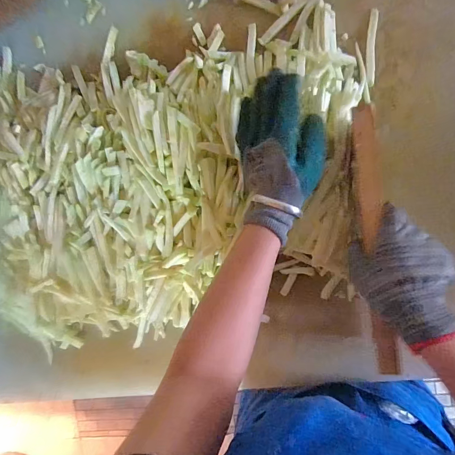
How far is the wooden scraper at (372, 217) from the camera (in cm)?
34.3
